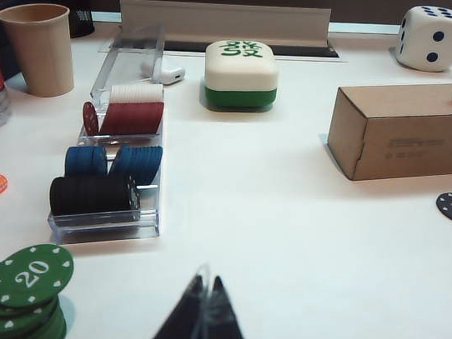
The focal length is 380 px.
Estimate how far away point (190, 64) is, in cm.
57.1
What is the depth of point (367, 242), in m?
0.292
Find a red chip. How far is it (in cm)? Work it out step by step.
Position in the image: (88, 110)
Edges: (88, 101), (92, 135)
Apparent span = √((92 − 88)² + (135 − 101)²) = 34 px
Physical span ≈ 3.3 cm
Depth = focal length × physical span / apparent span = 380 × 3.3 / 34 = 36.9 cm
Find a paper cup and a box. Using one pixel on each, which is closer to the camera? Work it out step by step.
Paper cup: pixel (37, 28), depth ≈ 40.9 cm
Box: pixel (394, 131), depth ≈ 33.2 cm
Depths: 33.2 < 40.9
Closer: box
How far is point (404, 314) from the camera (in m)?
0.243
